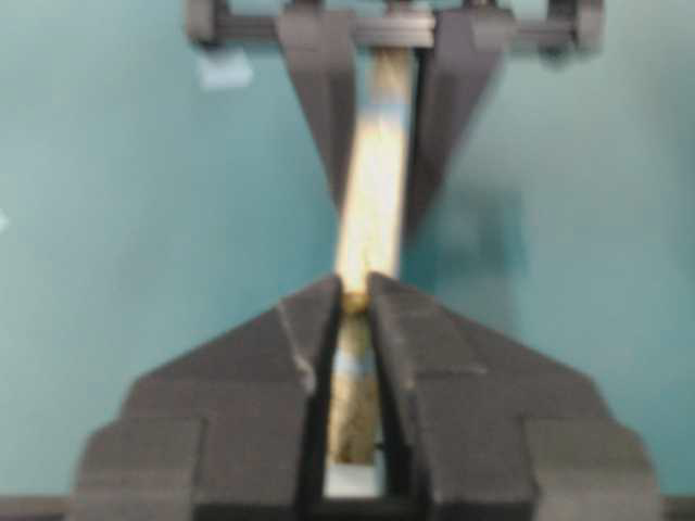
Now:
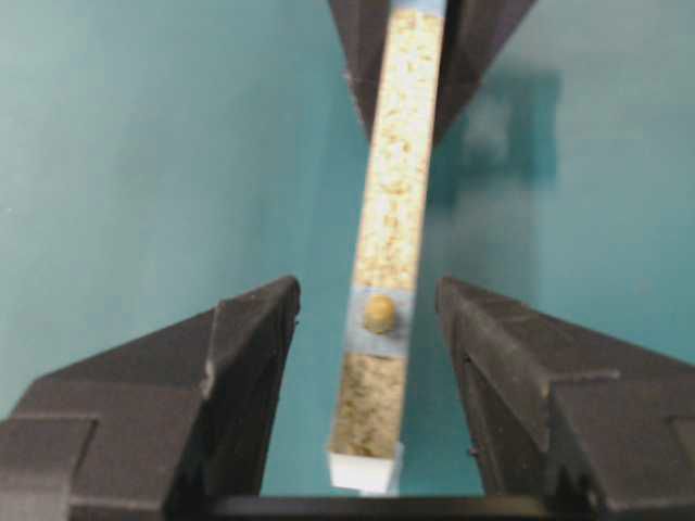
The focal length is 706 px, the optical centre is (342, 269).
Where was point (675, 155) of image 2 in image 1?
[669, 165]
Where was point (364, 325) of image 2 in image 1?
moved
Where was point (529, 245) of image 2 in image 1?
[526, 248]
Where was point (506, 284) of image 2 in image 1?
[505, 284]
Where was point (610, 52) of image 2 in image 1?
[595, 86]
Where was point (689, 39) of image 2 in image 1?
[670, 71]
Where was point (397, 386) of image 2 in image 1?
moved
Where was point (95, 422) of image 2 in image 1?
on the gripper
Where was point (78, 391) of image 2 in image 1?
on the gripper
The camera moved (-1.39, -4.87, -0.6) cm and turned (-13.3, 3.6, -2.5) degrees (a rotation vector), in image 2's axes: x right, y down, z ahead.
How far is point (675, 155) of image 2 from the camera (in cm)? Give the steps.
In image 1: (669, 165)
Lens distortion: small
With the camera's turn undone = (669, 165) rotated by (13.3, -3.6, 2.5) degrees = (642, 8)
Shift in y = 8 - 155 = -147 px
Pixels from centre = 8 - 269 = -261 px
Depth = (focal length × move down - pixels from centre × move ahead) / shift = (706 × (-4.87) - (-261) × (-0.6)) / (-147) = (-3438.22 - 156.6) / (-147) = -3594.82 / (-147) = 24.5 cm
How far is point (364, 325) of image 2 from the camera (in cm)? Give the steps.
In image 1: it moved, so can't triangulate
Depth by eye ≈ 15.7 cm
